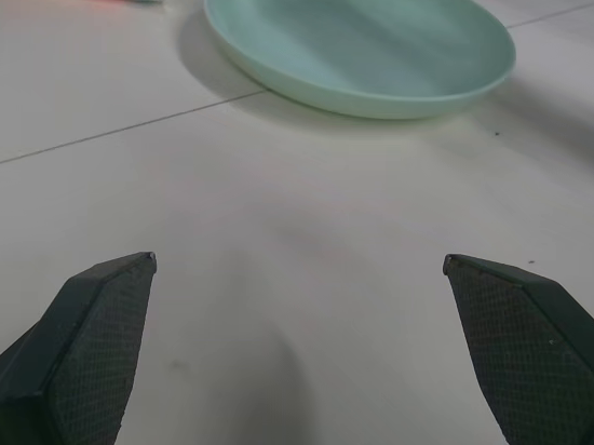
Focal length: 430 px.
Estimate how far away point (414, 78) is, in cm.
26.4
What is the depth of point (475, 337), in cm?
9.0
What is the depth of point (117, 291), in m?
0.079
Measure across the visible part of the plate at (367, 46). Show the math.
Actual size ~ 17.8 cm
Opposite edges: (219, 46), (514, 46)
Size in the image = 514 - 219 = 295 px
